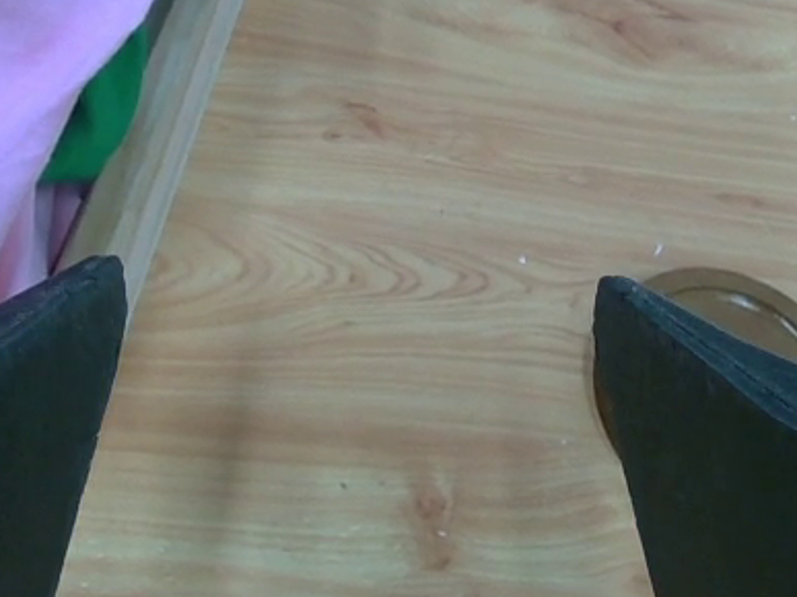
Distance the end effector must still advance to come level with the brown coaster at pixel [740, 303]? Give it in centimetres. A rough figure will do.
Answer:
The brown coaster at pixel [740, 303]: 10 centimetres.
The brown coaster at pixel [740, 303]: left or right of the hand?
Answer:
From what I can see, right.
